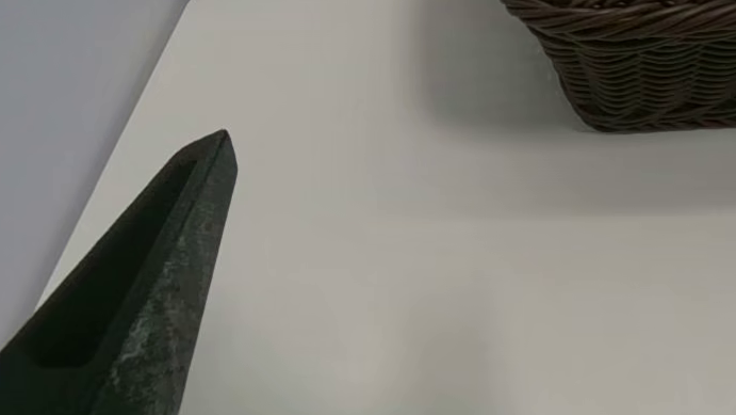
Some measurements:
how far pixel column 366, row 74 from pixel column 301, row 63
a) 83 mm
b) 43 mm
Answer: b) 43 mm
So is pixel column 366, row 74 further from the camera than 850 mm, would you say?
a) No
b) Yes
Answer: a) No
Straight-line distance, pixel column 28, row 62 to pixel column 364, row 392?
a) 125 mm
b) 228 mm
Answer: b) 228 mm
What distance is pixel column 64, row 169 from the camera at?
a) 2263 mm
b) 1236 mm
c) 369 mm
d) 675 mm
Answer: c) 369 mm
Estimate the camera's range to pixel column 364, row 392.
a) 590 mm
b) 276 mm
c) 129 mm
Answer: b) 276 mm
